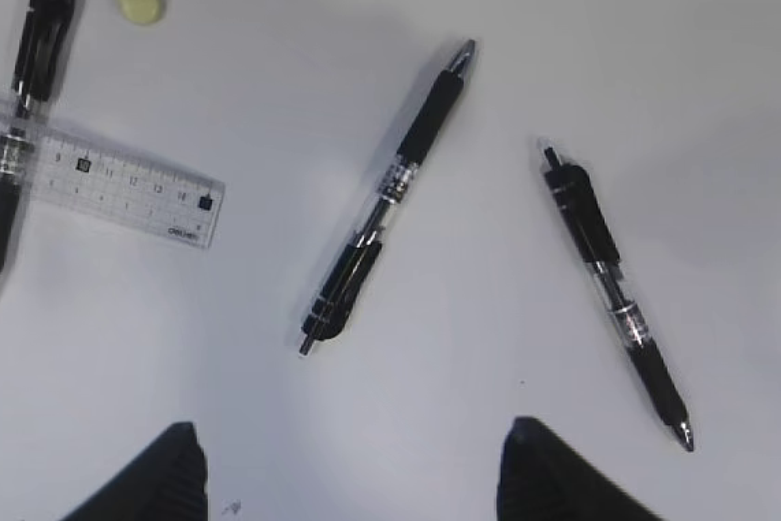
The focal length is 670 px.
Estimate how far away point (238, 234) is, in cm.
28.8
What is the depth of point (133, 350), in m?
0.293
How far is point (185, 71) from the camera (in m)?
0.279
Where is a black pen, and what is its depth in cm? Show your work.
Location: (333, 306)
Opposite edges: (315, 341), (464, 44)
Apparent size = sqrt((464 - 315)^2 + (341 - 44)^2) = 332 px
Physical size: about 13.7 cm
Distance from the camera = focal length * physical size / apparent size = 670 * 13.7 / 332 = 27.6 cm
